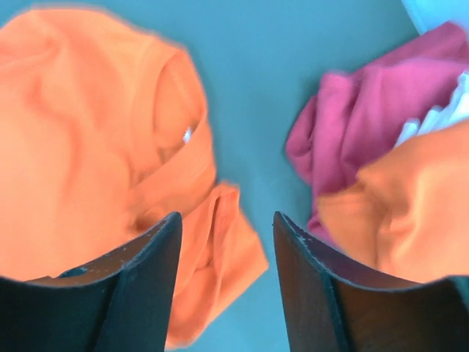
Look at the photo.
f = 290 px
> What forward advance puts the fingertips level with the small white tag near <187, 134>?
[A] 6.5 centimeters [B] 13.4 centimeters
[B]
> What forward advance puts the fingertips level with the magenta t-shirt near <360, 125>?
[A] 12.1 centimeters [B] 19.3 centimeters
[A]
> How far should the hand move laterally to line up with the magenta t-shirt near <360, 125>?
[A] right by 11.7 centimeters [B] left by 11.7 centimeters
[A]
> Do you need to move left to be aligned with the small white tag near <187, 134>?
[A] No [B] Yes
[B]
